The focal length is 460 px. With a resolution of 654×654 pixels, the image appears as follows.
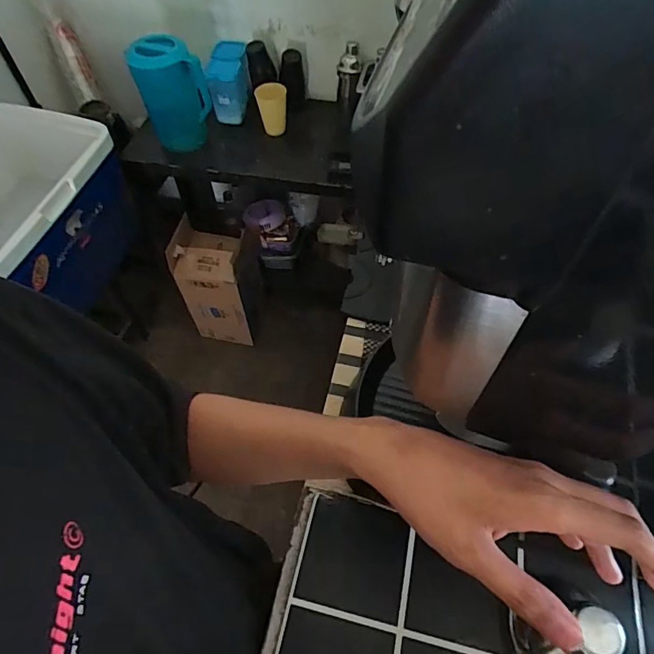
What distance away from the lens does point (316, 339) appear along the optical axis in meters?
1.84

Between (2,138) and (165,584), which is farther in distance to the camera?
(2,138)

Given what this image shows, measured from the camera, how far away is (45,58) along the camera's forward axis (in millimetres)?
1394

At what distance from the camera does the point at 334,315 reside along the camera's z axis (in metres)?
1.79

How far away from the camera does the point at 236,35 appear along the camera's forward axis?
4.884ft

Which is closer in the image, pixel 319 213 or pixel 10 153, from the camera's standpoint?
pixel 10 153

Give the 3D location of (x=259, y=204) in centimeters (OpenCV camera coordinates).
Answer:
(-24.9, -45.1, 169.7)

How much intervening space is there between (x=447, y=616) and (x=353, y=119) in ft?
4.31

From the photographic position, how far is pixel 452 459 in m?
0.25

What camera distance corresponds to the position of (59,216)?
105.5 cm

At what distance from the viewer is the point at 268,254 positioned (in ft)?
5.55

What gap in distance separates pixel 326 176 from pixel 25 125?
2.621 ft

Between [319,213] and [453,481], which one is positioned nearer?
[453,481]

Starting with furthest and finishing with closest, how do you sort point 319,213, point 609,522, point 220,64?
1. point 319,213
2. point 220,64
3. point 609,522

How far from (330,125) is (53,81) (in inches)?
34.30

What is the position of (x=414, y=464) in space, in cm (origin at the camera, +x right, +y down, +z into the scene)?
(4.9, 7.7, 25.7)

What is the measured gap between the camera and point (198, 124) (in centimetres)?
128.7

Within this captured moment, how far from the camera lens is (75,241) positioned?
1088 mm

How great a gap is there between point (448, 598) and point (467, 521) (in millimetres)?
215

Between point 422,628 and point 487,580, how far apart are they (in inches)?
8.15

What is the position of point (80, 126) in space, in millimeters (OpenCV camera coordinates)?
(-620, -505, 1157)

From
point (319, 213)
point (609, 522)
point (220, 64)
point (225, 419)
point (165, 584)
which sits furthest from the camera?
point (319, 213)

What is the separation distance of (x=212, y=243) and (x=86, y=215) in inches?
16.70
